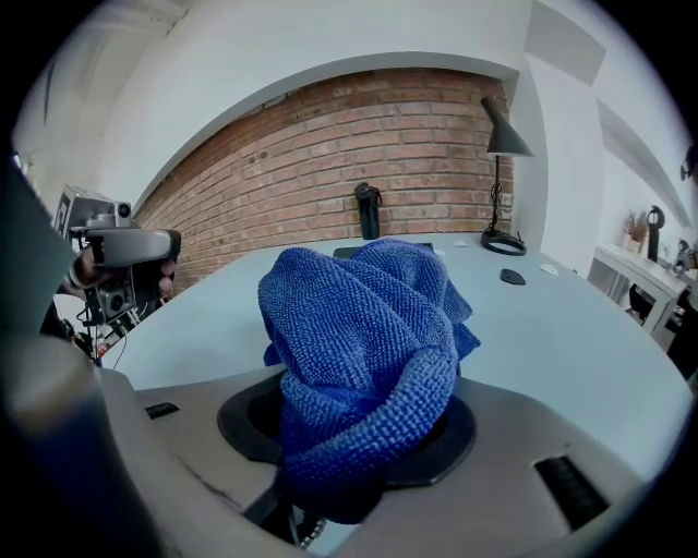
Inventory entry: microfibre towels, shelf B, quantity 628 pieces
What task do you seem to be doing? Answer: I seem to be picking up or handling a blue cloth over a table.
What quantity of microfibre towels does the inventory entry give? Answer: The entry gives a quantity of 628 pieces.
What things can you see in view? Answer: Blue cloth, desk lamp, black bottle, computer mouse, table
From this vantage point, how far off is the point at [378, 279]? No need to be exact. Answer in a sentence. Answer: I'd estimate 76 mm.
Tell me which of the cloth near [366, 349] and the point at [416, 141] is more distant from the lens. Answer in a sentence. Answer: The more distant is the point at [416, 141].
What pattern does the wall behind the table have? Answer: Rows of reddish-brown bricks
